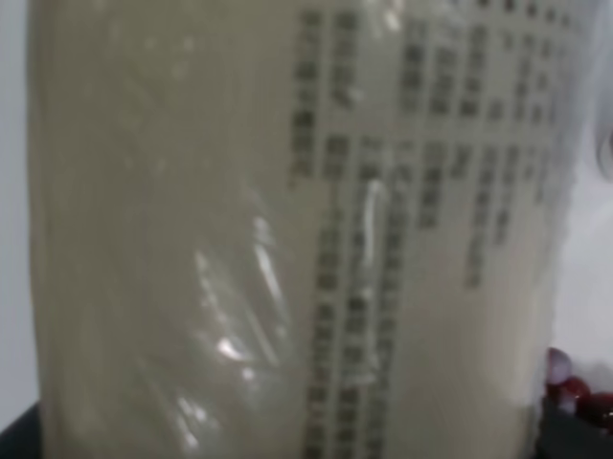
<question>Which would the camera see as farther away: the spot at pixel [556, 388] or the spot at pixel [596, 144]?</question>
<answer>The spot at pixel [596, 144]</answer>
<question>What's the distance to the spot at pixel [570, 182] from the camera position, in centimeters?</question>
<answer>36.2cm</answer>
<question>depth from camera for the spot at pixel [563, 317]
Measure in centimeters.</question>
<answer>35.3cm</answer>
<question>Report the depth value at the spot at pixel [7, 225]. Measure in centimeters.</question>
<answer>32.2cm</answer>
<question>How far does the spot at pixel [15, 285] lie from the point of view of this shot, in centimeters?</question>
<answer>31.2cm</answer>
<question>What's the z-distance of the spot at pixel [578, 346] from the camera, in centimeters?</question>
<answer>34.8cm</answer>
